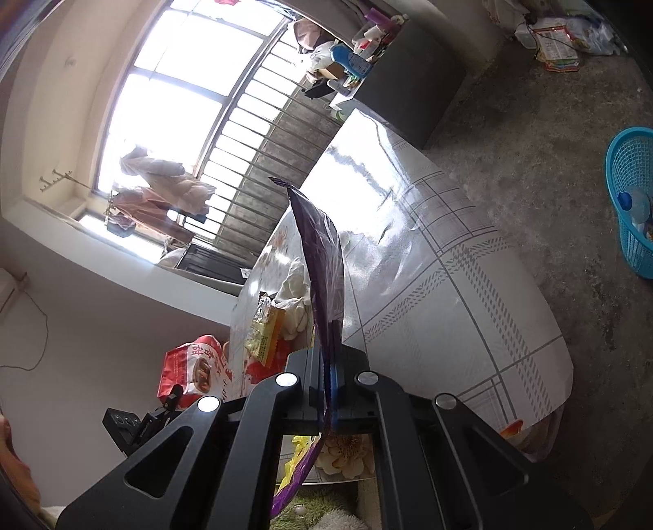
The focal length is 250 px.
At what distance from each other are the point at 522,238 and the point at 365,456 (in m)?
0.642

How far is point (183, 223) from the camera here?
239.4 centimetres

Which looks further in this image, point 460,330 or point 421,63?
point 421,63

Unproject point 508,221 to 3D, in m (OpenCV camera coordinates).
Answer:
(0.511, -0.133, 0.557)

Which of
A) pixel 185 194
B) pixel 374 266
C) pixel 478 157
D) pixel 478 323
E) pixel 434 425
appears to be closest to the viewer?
pixel 434 425

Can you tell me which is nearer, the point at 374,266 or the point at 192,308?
the point at 374,266

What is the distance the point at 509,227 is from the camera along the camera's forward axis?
55.1 cm

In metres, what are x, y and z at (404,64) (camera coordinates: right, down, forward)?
(0.339, -0.878, 0.767)

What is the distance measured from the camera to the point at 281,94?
186.7 centimetres

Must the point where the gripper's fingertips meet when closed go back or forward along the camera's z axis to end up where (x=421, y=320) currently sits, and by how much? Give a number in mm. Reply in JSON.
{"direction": "forward", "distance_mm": 37}

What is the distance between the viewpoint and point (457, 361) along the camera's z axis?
0.129 metres

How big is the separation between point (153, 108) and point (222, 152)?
101.2 centimetres

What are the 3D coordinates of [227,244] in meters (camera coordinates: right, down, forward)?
(-1.138, -0.289, 2.744)

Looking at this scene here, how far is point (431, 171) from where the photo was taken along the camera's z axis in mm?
225

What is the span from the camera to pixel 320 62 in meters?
1.138

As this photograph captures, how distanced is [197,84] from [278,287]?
99.66 inches

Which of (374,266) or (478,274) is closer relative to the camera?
(478,274)

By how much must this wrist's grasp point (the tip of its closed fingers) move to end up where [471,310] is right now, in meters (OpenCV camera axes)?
(0.089, -0.011, 0.005)

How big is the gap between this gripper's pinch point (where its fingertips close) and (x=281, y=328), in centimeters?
20.0

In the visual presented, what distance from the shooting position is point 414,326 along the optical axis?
0.556 ft

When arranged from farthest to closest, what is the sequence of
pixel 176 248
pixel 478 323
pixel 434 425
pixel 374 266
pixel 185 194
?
1. pixel 176 248
2. pixel 185 194
3. pixel 374 266
4. pixel 478 323
5. pixel 434 425

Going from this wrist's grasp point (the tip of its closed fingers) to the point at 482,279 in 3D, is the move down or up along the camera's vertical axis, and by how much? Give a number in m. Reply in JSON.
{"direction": "up", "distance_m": 0.030}

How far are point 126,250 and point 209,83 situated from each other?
1757 mm

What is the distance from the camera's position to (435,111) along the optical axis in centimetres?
91.0

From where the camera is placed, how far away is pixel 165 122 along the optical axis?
6.116 feet

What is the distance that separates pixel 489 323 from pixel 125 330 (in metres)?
1.927

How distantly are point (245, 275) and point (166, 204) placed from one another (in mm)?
1061
